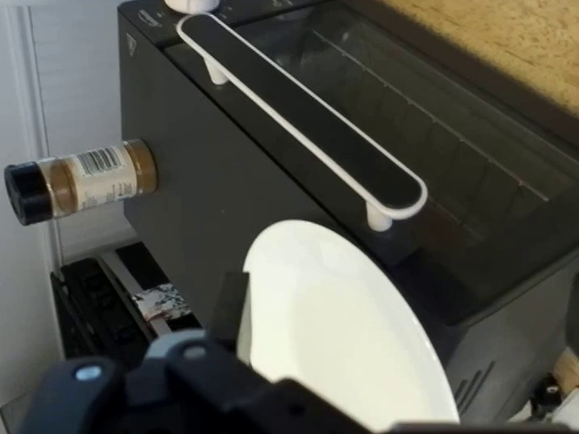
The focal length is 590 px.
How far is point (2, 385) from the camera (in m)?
2.085
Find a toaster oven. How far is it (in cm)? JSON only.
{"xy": [208, 174], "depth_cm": 38.3}
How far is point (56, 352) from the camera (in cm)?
213.7
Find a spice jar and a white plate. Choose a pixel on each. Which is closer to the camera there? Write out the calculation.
Spice jar: at (82, 182), depth ≈ 42.3 cm
White plate: at (337, 321), depth ≈ 29.4 cm
Compare the depths: 29.4 < 42.3
Answer: white plate
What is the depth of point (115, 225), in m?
1.957
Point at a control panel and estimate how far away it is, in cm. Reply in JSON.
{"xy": [244, 8], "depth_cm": 45.2}
